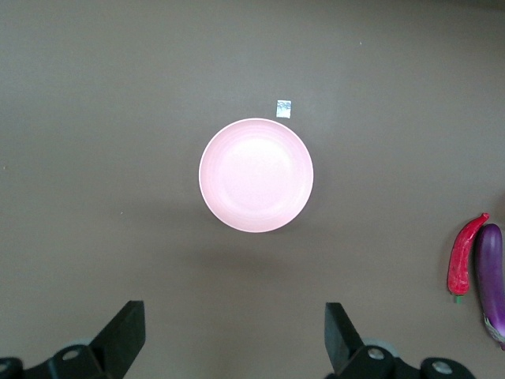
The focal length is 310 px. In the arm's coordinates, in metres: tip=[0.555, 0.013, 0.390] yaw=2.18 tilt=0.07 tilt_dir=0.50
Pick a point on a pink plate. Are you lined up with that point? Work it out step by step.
Pink plate: at (256, 175)
Where the gripper would land: (250, 194)
Error right in the image ≈ 0.012 m
Error up in the image ≈ 0.032 m
Image right, in the arm's axes = (cos(yaw), sin(yaw)) = (cos(2.18), sin(2.18)) = (-0.572, 0.820)
Image up, in the arm's axes = (-sin(yaw), cos(yaw)) = (-0.820, -0.572)
Move = error right * image right + error up * image up = 0.012 * (-0.572, 0.820) + 0.032 * (-0.820, -0.572) = (-0.033, -0.008) m
Target = tip + move = (0.555, 0.013) + (-0.033, -0.008) = (0.522, 0.005) m
Length of the move = sqrt((-0.033)^2 + (-0.008)^2) = 0.034 m
Lined up (within 0.02 m)? 0.034 >= 0.02, so no
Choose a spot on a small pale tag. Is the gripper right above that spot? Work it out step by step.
Small pale tag: at (283, 108)
Where the gripper would land: (250, 194)
Error right in the image ≈ 0.060 m
Error up in the image ≈ 0.149 m
Image right, in the arm's axes = (cos(yaw), sin(yaw)) = (cos(2.18), sin(2.18)) = (-0.572, 0.820)
Image up, in the arm's axes = (-sin(yaw), cos(yaw)) = (-0.820, -0.572)
Move = error right * image right + error up * image up = 0.060 * (-0.572, 0.820) + 0.149 * (-0.820, -0.572) = (-0.156, -0.036) m
Target = tip + move = (0.555, 0.013) + (-0.156, -0.036) = (0.399, -0.023) m
Length of the move = sqrt((-0.156)^2 + (-0.036)^2) = 0.160 m
Lined up (within 0.02 m)? 0.160 >= 0.02, so no
